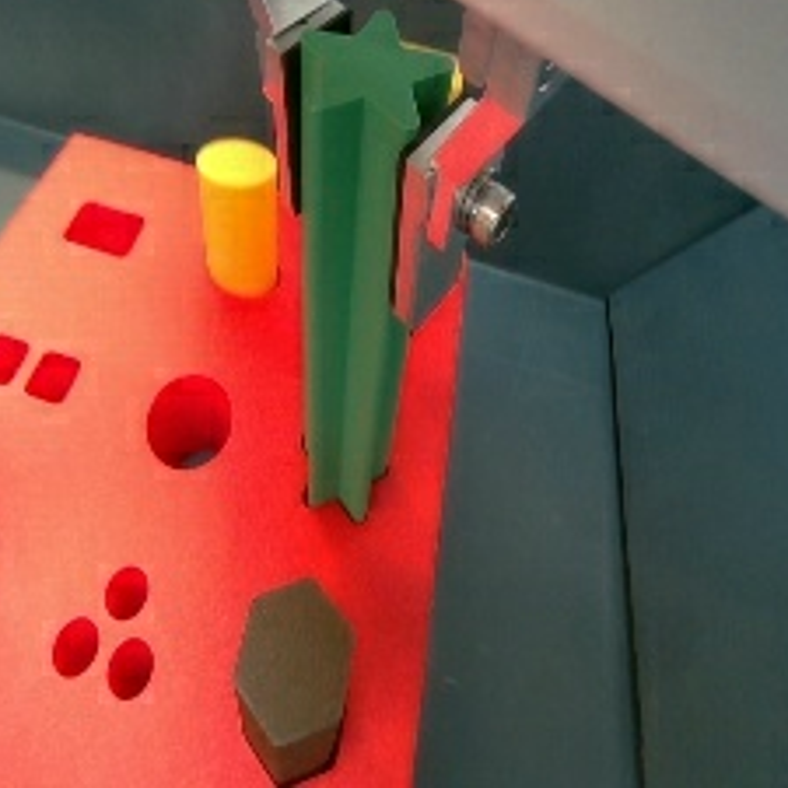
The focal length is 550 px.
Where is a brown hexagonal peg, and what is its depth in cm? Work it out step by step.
Pixel: (292, 674)
Edges: (236, 682), (348, 682)
Size in pixels = 348 − 236 = 112 px
True size ≈ 2.9 cm
Distance from the camera = focal length × true size / size in pixels = 550 × 2.9 / 112 = 14.2 cm
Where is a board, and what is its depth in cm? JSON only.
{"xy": [271, 527], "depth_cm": 21.4}
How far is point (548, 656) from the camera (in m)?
0.249
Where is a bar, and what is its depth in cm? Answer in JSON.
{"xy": [351, 281], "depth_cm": 15.0}
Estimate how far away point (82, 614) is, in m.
0.192
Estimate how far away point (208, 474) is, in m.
0.222
